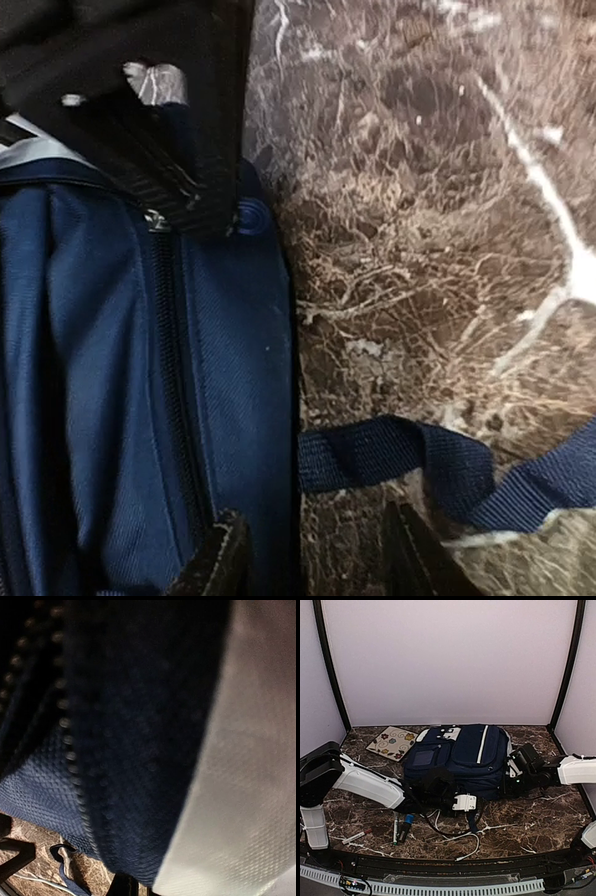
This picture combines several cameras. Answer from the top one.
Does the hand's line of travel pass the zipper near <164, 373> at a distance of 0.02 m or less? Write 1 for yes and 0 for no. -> 0
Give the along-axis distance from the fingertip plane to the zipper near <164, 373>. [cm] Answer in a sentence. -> The approach-axis offset between the TCP and the zipper near <164, 373> is 4.5 cm.
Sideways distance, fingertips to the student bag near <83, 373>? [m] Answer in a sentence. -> Centering the tool tip on the student bag near <83, 373> calls for a sideways translation of 0.072 m left.
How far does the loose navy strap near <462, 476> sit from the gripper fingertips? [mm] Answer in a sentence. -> The separation between the fingertips and the loose navy strap near <462, 476> measures 53 mm.
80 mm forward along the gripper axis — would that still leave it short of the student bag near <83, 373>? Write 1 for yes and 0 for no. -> 0
